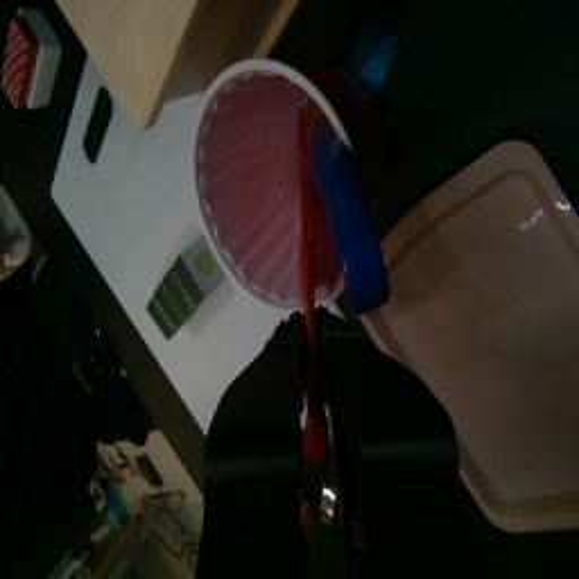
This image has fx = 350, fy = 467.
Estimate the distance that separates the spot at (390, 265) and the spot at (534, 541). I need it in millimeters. 226mm
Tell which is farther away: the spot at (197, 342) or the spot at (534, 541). the spot at (197, 342)
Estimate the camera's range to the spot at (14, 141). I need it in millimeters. 475mm
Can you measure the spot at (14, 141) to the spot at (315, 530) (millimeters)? 556mm
